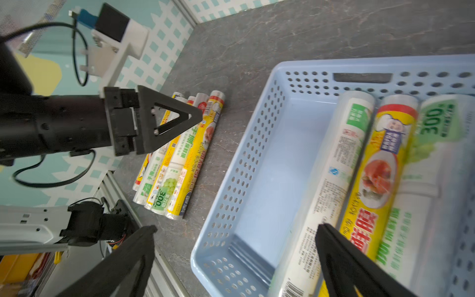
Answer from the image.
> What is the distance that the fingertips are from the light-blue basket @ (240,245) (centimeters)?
23.7
